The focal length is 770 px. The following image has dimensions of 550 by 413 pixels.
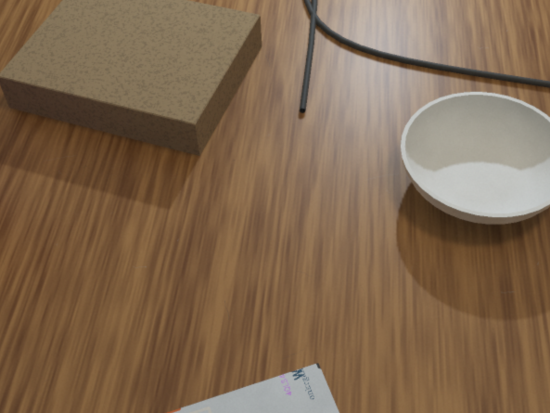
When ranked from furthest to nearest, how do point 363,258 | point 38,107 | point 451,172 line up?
point 38,107 > point 451,172 > point 363,258

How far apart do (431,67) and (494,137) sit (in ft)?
0.31

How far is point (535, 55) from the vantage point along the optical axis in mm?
658

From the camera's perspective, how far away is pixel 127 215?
0.56 metres

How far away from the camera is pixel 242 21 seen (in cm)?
64.3

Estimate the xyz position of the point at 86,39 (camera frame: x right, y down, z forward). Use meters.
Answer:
(-0.154, -0.137, 0.635)

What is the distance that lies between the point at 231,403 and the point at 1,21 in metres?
0.44

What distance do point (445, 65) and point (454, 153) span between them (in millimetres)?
99

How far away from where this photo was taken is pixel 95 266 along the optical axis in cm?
53.5

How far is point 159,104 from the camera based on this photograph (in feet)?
1.92

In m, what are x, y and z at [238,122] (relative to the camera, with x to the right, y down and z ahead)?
(-0.029, -0.067, 0.619)

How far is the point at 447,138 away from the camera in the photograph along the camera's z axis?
1.933ft

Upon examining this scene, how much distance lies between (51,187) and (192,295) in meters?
0.15

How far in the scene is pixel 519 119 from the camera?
0.58 m

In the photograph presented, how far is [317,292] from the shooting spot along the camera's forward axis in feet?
1.69

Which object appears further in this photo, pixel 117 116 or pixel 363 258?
pixel 117 116

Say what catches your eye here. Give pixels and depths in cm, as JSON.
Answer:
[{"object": "bowl", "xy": [486, 157], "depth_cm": 58.2}, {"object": "box", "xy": [134, 65], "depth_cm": 61.3}]
